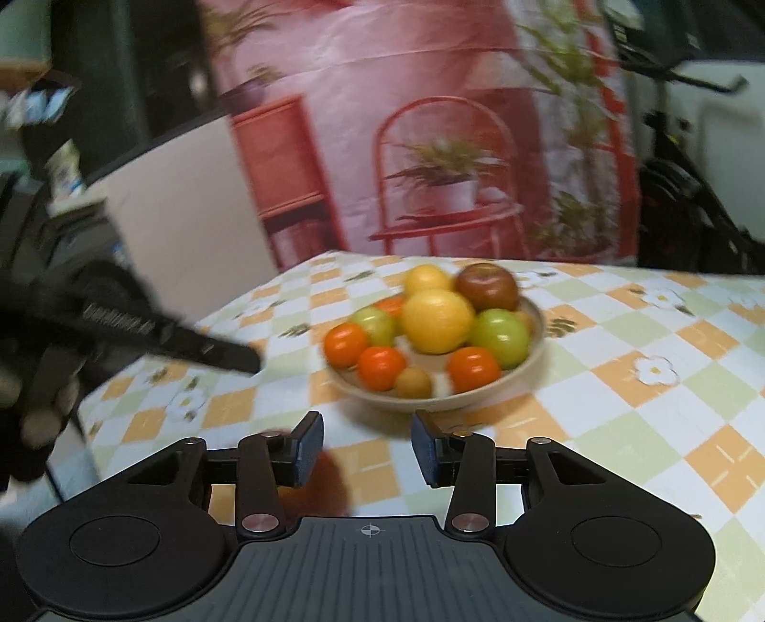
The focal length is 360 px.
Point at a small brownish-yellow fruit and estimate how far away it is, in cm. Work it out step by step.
Location: (412, 383)
Endpoints: (395, 383), (431, 383)
Size in pixels = 431 − 395 = 36 px
True size ≈ 2.6 cm
Distance from the camera = focal length × true size / size in pixels = 360 × 2.6 / 36 = 26.0 cm
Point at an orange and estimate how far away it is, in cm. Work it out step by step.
Location: (381, 363)
Endpoints: (360, 355), (396, 378)
Size in pixels = √((396 − 360)² + (378 − 355)²) = 43 px
True size ≈ 3.3 cm
Distance from the camera = focal length × true size / size in pixels = 360 × 3.3 / 43 = 27.6 cm
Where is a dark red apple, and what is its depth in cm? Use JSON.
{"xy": [487, 286], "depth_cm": 29.2}
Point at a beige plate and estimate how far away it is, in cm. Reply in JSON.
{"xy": [346, 381], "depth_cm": 28.2}
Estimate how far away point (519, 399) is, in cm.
23.7
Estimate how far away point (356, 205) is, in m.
0.91
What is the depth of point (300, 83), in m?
0.74
